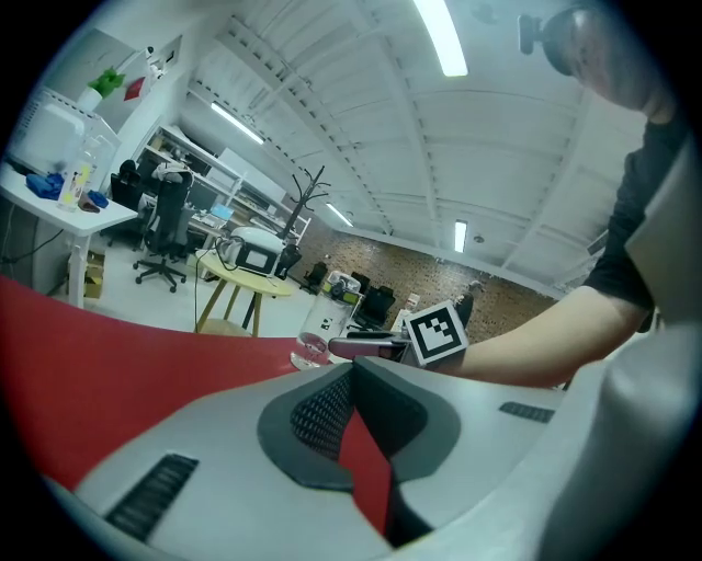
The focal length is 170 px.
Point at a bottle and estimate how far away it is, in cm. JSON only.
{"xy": [335, 302], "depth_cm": 26.8}
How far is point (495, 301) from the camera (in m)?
3.14
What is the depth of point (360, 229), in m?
5.26
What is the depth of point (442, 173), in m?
2.04
